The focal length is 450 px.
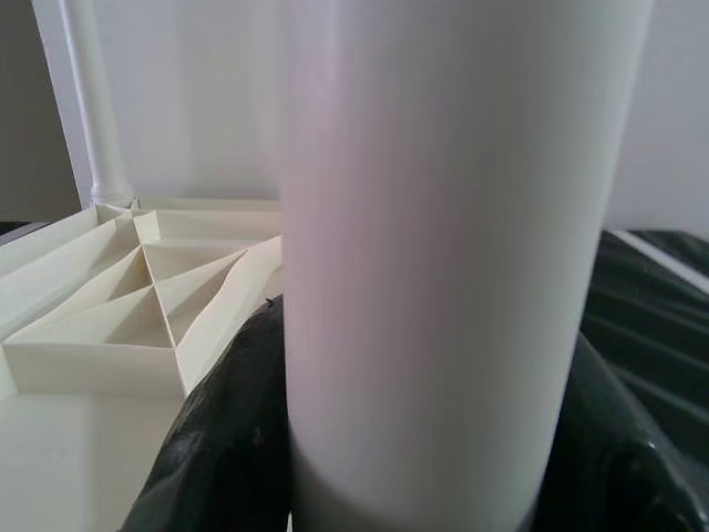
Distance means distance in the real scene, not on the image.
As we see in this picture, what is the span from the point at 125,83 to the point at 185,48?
76 mm

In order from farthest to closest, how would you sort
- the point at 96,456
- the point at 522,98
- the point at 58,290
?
the point at 58,290 > the point at 96,456 > the point at 522,98

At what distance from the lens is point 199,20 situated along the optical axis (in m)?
0.454

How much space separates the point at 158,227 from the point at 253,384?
0.468 metres

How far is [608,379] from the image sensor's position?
62 mm

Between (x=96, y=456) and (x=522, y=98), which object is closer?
(x=522, y=98)

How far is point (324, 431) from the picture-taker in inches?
2.18

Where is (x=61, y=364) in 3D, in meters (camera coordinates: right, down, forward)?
(-0.169, 0.061, 0.256)

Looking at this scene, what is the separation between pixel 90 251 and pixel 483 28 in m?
0.451

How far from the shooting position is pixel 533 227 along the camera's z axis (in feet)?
0.179

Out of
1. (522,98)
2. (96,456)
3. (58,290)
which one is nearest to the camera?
(522,98)

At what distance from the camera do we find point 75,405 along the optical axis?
253 millimetres

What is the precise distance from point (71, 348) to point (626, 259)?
1.628 feet

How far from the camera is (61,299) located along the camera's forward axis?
357 mm

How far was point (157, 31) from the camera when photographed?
460 millimetres

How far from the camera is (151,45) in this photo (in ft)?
1.521

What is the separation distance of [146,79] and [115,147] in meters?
0.080

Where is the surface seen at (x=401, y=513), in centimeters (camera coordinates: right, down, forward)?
(0.6, 3.1, 5.5)

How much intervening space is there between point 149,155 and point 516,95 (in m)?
0.520

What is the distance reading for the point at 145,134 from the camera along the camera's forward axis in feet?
1.606

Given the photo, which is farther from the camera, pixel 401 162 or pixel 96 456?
pixel 96 456

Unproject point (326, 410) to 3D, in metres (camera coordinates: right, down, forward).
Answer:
(-0.004, 0.019, 0.055)

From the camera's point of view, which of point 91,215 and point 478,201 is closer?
point 478,201
